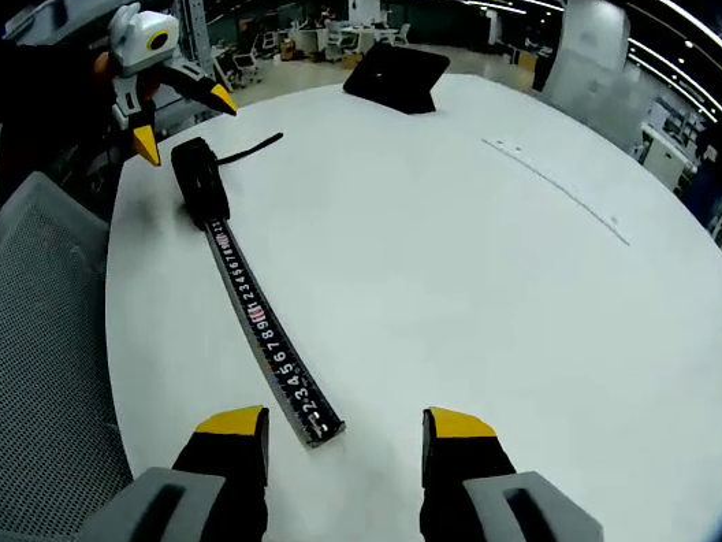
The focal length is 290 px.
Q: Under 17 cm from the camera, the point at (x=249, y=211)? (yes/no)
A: No
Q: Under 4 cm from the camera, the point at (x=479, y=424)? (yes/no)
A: No
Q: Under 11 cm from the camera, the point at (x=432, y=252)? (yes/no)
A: No
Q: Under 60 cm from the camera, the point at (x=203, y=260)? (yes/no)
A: Yes
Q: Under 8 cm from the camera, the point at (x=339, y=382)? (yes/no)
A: No
